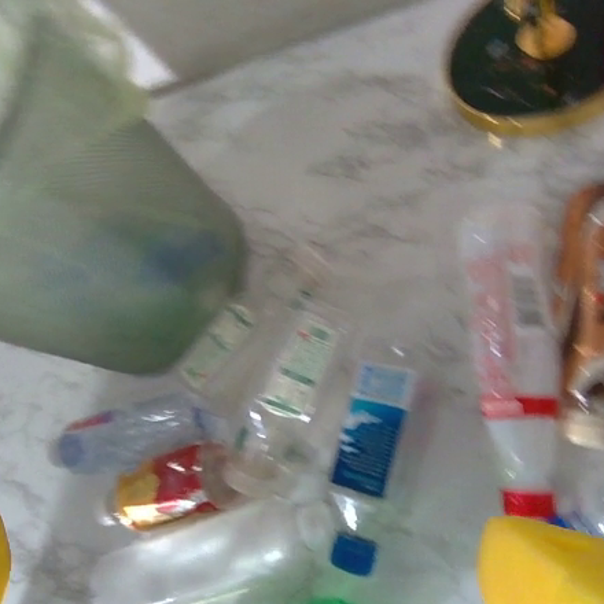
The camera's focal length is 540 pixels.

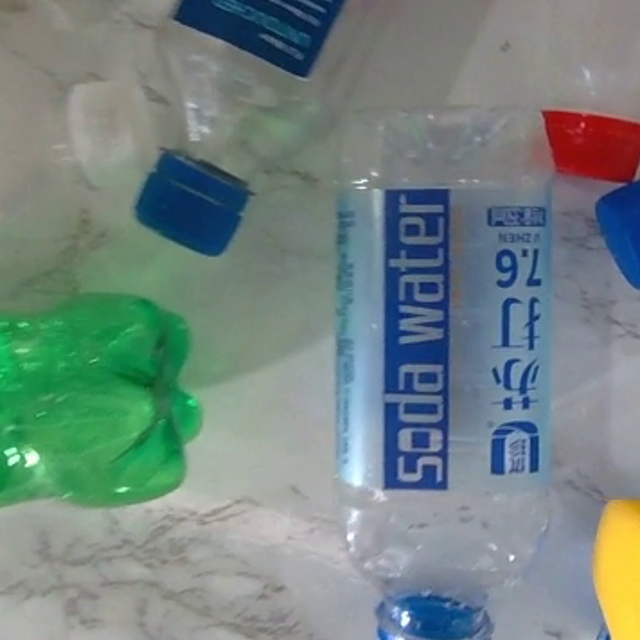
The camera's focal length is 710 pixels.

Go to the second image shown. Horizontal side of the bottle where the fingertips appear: left
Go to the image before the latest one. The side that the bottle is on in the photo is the left.
